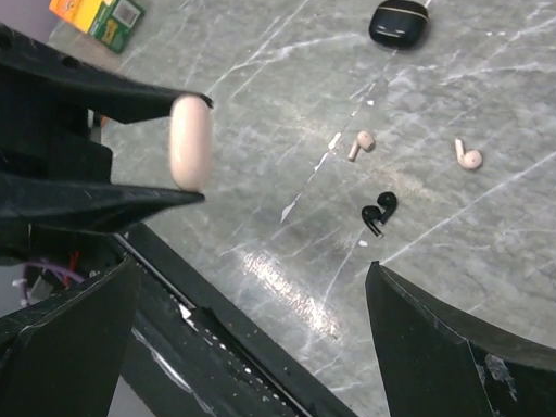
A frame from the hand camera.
fingertips—the whitish earbud at pixel (364, 141) distance? -> roughly 305 millimeters
left/right distance from the fingertips to the white earbud at pixel (470, 160) -> right: 186 millimeters
Forward gap along the gripper's axis between gripper tips and the white earbud at pixel (470, 160)? -> roughly 202 millimeters
